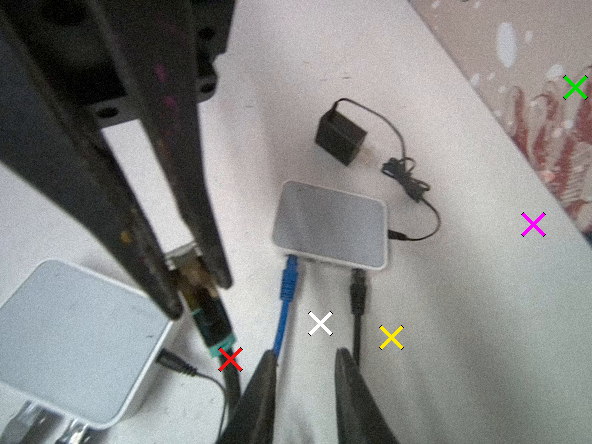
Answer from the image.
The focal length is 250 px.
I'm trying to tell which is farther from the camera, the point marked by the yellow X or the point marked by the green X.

the point marked by the green X

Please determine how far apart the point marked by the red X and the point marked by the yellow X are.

6.1 inches

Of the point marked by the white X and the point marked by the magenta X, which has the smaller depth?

the point marked by the white X

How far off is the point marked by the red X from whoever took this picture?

4.1 inches

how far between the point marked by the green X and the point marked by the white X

17.1 inches

